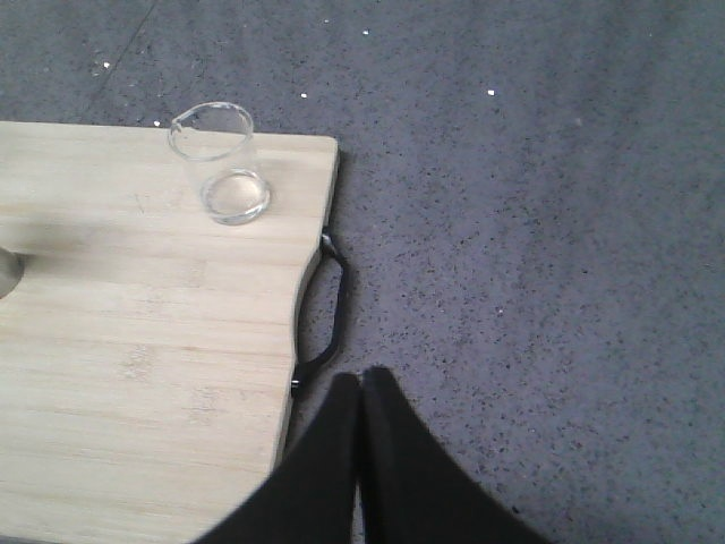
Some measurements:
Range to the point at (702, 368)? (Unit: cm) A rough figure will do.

30

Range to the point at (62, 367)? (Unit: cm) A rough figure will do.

30

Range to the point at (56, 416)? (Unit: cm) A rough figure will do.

28

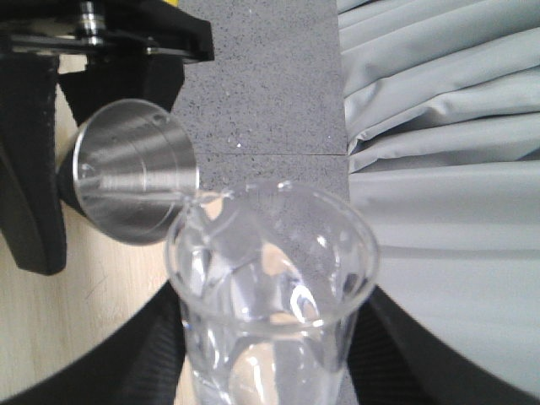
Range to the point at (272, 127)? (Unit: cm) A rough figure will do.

46

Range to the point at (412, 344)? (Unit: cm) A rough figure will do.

8

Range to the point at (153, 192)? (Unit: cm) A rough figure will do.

14

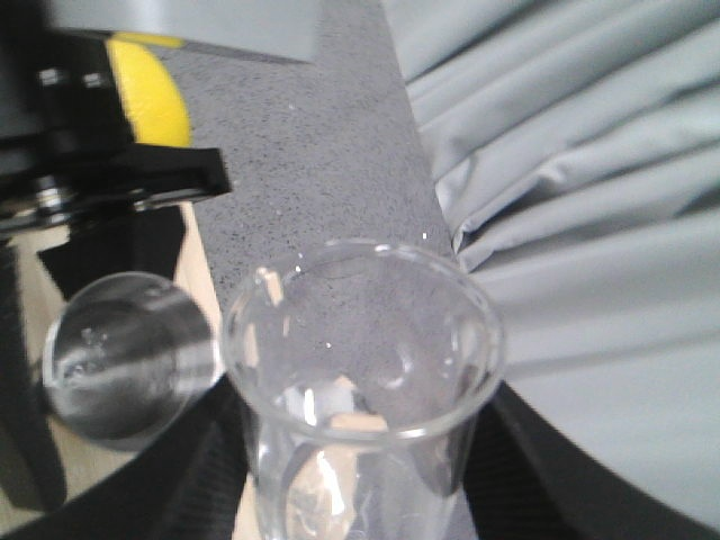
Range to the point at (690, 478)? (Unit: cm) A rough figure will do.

48

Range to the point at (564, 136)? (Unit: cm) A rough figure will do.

50

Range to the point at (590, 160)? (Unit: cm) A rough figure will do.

49

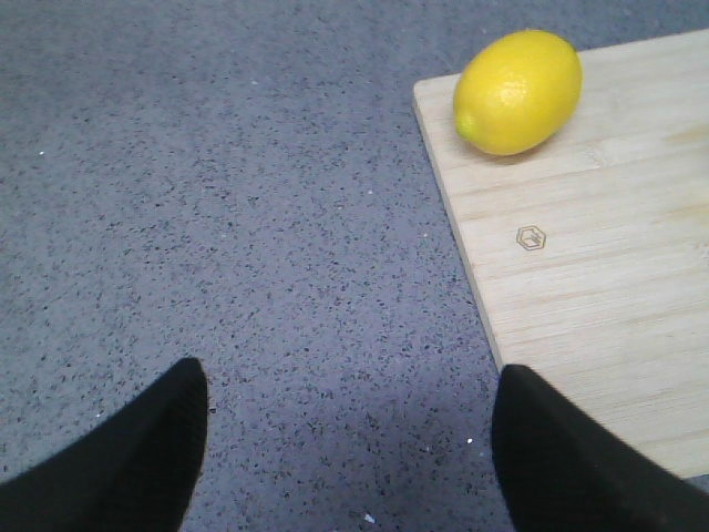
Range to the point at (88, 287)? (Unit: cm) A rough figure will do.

34

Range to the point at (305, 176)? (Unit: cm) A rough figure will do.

37

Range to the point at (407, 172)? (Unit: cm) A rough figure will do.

37

